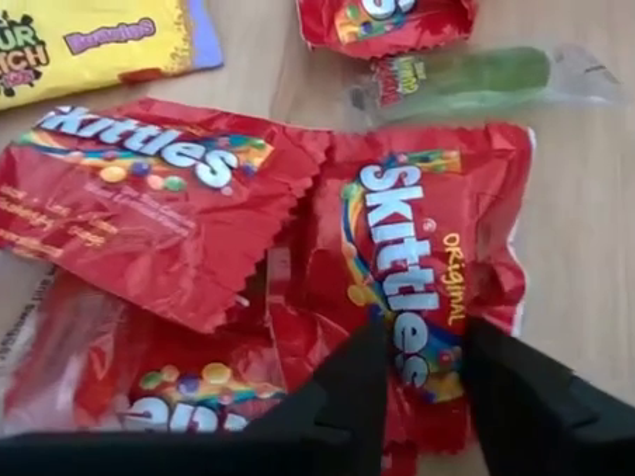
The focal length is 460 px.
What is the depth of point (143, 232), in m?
0.089
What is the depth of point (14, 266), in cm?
10.8
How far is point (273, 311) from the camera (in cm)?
9.0
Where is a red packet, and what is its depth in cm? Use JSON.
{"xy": [370, 28], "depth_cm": 12.5}
